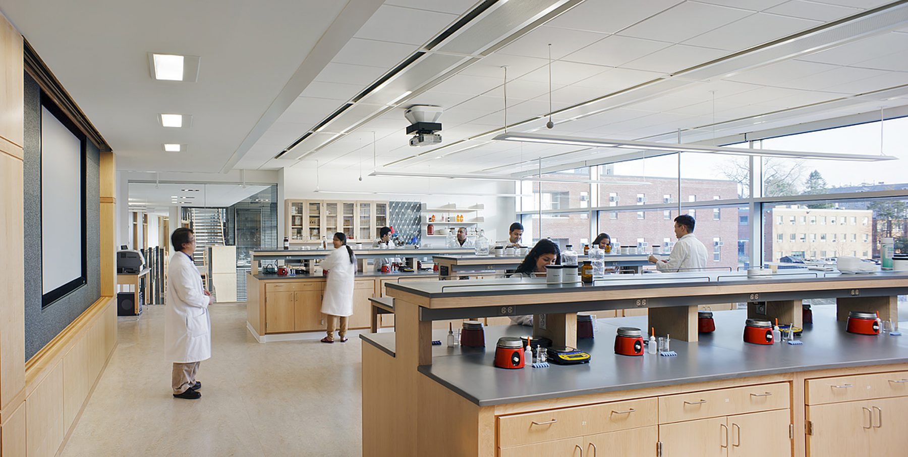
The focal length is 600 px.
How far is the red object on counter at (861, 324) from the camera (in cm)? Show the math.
Endpoints: (846, 324), (880, 324)
True size ≈ 20.9 cm
Size in the image = 880 - 846 = 34 px
Depth = focal length · true size / size in the image = 600 · 20.9 / 34 = 368.8 cm
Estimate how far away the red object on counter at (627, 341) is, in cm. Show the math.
Endpoints: (614, 345), (644, 345)
True size ≈ 15.6 cm
Size in the image = 644 - 614 = 30 px
Depth = focal length · true size / size in the image = 600 · 15.6 / 30 = 312.0 cm
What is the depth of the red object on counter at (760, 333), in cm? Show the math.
Endpoints: (743, 334), (773, 334)
True size ≈ 17.2 cm
Size in the image = 773 - 743 = 30 px
Depth = focal length · true size / size in the image = 600 · 17.2 / 30 = 344.0 cm
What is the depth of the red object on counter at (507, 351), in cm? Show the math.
Endpoints: (509, 336), (509, 369)
True size ≈ 14.8 cm
Size in the image = 369 - 336 = 33 px
Depth = focal length · true size / size in the image = 600 · 14.8 / 33 = 269.1 cm
